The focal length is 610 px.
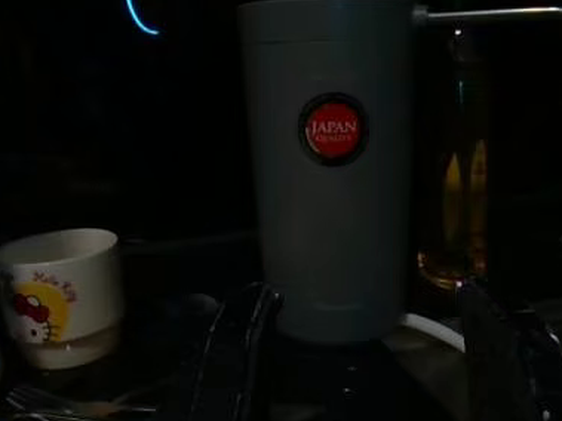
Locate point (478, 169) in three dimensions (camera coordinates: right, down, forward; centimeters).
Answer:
(16.5, -3.5, 48.9)

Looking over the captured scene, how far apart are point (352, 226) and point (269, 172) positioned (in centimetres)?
6.7

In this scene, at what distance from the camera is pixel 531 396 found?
71 mm

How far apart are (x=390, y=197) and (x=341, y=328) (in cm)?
9.9

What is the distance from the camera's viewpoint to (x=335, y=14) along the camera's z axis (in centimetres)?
36.8

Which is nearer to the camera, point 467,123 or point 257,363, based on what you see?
point 257,363

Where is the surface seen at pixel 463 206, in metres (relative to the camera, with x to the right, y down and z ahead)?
(0.155, -0.004, 0.498)

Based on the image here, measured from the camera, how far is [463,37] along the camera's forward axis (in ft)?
1.545

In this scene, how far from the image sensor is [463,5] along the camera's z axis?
0.471 meters

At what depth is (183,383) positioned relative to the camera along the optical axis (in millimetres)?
78

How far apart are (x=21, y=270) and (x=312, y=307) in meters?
0.192

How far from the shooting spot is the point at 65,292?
40.5 cm

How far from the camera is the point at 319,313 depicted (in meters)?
0.424

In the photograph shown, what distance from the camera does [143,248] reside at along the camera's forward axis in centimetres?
51.7

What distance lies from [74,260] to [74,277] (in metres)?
0.012

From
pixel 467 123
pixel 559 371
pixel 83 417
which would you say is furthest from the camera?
pixel 467 123

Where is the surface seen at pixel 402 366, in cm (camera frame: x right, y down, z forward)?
(8.4, 10.7, 40.6)

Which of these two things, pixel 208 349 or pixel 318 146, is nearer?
pixel 208 349

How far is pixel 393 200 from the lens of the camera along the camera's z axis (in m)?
0.417

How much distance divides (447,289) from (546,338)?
456mm

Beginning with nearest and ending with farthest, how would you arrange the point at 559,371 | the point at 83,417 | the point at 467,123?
1. the point at 559,371
2. the point at 83,417
3. the point at 467,123

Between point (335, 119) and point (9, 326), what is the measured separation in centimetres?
25.9

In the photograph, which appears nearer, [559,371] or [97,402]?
[559,371]
